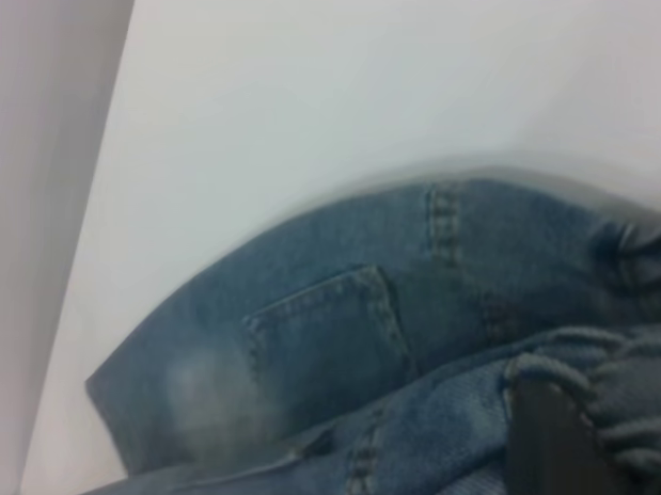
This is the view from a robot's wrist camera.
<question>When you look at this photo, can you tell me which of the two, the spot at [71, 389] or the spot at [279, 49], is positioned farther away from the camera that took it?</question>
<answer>spot at [71, 389]</answer>
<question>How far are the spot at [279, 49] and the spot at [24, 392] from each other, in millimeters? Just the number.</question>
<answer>553</answer>
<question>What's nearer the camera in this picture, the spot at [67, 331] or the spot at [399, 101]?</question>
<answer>spot at [399, 101]</answer>
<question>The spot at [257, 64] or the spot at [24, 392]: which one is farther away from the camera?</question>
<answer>spot at [24, 392]</answer>
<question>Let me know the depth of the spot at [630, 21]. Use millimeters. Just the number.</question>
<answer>153</answer>
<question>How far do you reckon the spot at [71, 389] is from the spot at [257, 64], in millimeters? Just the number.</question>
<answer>417</answer>
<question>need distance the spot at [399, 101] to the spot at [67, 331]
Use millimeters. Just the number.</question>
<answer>409</answer>
